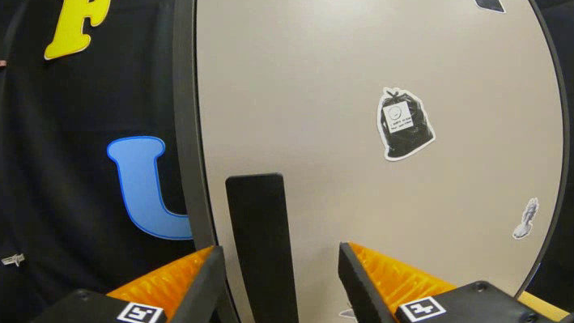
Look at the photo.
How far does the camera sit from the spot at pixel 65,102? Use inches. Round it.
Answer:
About 19 inches
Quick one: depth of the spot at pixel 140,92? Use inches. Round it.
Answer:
About 21 inches
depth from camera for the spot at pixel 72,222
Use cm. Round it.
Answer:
About 51 centimeters
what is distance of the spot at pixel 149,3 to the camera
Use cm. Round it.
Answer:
About 51 centimeters
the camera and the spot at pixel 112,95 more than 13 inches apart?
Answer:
Yes
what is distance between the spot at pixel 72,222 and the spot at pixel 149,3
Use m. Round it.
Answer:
About 0.70 meters
